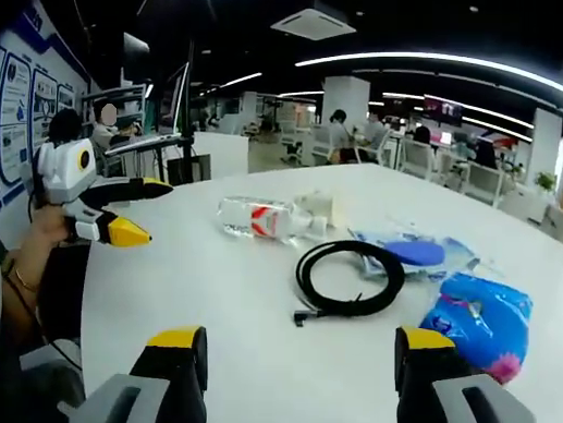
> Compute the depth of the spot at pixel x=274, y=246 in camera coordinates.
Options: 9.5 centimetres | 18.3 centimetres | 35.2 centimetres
35.2 centimetres
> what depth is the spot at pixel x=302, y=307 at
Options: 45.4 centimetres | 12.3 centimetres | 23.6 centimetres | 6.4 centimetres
23.6 centimetres
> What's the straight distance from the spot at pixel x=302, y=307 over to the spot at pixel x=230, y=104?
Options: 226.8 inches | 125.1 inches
226.8 inches
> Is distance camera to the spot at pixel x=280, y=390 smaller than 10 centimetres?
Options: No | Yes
No
